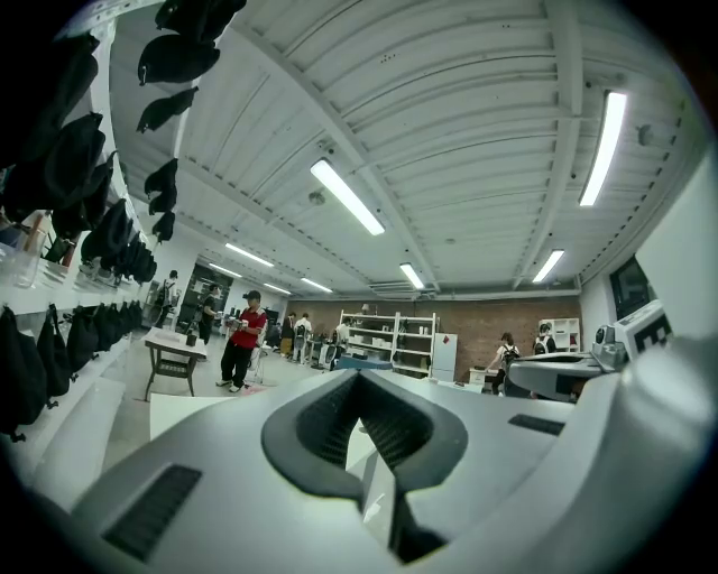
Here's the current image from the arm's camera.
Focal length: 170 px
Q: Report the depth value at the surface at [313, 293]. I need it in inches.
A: 226.5
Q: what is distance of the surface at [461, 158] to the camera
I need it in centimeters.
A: 128.7
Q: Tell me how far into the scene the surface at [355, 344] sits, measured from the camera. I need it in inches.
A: 195.2
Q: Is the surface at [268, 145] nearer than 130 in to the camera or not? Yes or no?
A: yes
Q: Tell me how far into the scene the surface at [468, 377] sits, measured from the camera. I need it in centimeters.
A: 346.8
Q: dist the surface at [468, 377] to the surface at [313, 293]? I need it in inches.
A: 206.8
